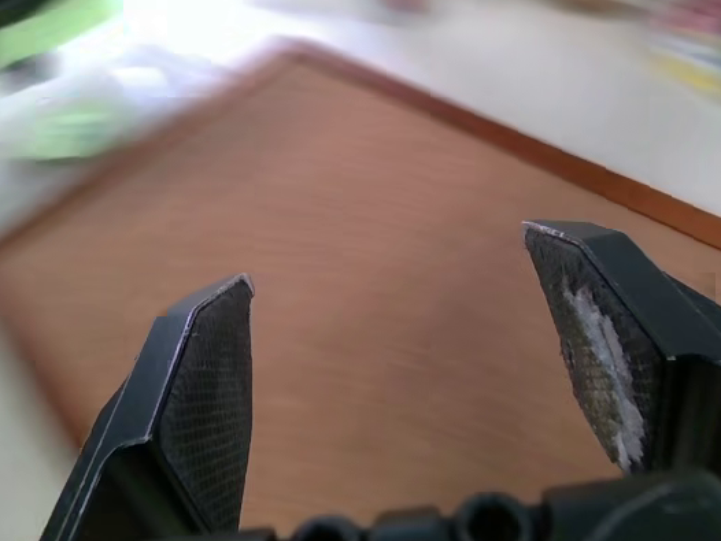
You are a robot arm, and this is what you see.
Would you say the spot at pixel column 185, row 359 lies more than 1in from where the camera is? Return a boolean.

true

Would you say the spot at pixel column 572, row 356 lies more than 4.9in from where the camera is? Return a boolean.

false

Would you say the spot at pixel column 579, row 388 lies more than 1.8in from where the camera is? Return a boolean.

true

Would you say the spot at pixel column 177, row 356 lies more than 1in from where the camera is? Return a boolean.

true

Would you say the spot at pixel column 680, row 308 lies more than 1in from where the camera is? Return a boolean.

true

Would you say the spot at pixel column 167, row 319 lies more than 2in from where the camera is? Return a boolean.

true

